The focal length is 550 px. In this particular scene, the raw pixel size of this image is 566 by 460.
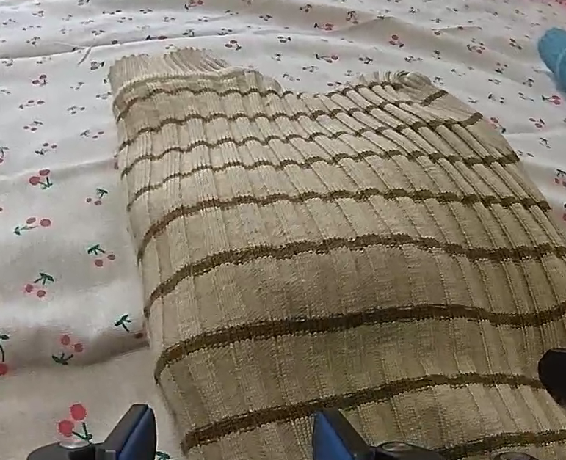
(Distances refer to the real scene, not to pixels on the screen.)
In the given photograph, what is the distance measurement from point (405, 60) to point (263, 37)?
4.97 inches

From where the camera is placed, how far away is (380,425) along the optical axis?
167 mm

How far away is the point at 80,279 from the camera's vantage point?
0.238 meters

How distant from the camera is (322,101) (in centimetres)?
29.3

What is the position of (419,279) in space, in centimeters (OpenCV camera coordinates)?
(4.7, 1.6, 18.4)

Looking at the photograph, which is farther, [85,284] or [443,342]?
[85,284]

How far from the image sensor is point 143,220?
211mm

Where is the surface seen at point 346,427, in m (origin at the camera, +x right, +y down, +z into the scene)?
(0.016, 0.046, 0.122)

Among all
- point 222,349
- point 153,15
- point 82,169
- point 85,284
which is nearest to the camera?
point 222,349

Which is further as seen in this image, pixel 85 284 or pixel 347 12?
pixel 347 12

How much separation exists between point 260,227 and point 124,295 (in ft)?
0.269

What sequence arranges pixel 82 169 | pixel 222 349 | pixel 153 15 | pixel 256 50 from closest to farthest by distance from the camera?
pixel 222 349
pixel 82 169
pixel 256 50
pixel 153 15

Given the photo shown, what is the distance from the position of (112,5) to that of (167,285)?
1.411 feet

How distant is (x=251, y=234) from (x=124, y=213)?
107 mm

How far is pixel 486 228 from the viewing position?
0.702ft

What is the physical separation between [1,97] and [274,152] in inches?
9.93

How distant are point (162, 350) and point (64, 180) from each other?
0.515ft

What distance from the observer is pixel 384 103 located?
28.5 cm

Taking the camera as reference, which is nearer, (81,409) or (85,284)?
(81,409)

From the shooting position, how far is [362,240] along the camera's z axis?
7.40 inches

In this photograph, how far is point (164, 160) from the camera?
236 millimetres

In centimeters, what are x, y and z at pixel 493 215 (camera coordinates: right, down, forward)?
(9.0, -0.8, 22.2)

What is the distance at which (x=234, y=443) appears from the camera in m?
0.153
